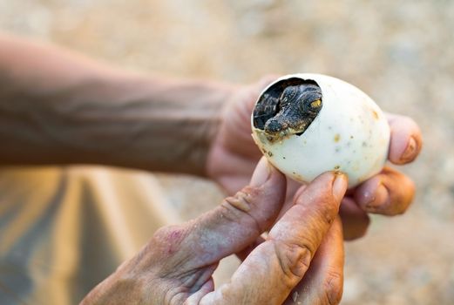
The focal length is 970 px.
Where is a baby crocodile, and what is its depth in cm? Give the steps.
Location: (289, 110)
Opposite edges: (261, 125), (321, 93)
Size in pixels = sqrt((321 - 261)**2 + (125 - 93)**2) = 68 px
Actual size ~ 3.4 cm
Distance from the camera = focal length * actual size / size in pixels = 970 * 3.4 / 68 = 48.5 cm
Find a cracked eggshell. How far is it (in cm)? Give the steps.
Location: (333, 136)
Opposite edges: (263, 153), (387, 122)
Size in pixels = sqrt((387 - 263)**2 + (153 - 122)**2) = 128 px
Actual size ~ 6.5 cm
Distance from the camera = focal length * actual size / size in pixels = 970 * 6.5 / 128 = 49.3 cm
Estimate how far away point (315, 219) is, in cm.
47.5
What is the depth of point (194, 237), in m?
0.477
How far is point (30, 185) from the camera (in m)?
0.686
